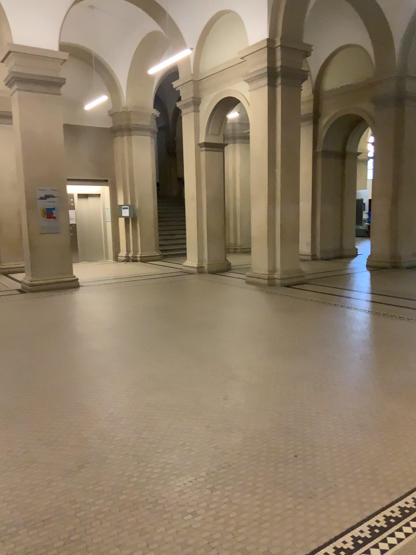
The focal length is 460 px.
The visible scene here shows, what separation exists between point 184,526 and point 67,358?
2.95m

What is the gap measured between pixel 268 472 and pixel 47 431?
62.7 inches

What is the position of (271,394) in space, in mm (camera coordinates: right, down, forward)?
(531, 1026, 3832)

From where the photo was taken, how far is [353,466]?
9.03 feet

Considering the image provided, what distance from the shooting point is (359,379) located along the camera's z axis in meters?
4.11

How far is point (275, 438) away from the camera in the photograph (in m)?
3.11

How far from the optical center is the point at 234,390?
12.9ft

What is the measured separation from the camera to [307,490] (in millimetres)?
2529

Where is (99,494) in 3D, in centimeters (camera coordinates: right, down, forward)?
(-59, 122, 253)

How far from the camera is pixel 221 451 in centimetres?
296

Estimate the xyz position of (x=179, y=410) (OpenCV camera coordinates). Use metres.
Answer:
(-0.21, 1.08, 3.58)

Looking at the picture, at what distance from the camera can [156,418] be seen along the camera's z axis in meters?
3.44

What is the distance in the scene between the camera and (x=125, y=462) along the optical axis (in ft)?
9.34

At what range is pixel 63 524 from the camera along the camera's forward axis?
2.30 meters

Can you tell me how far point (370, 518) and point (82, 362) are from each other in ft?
10.6
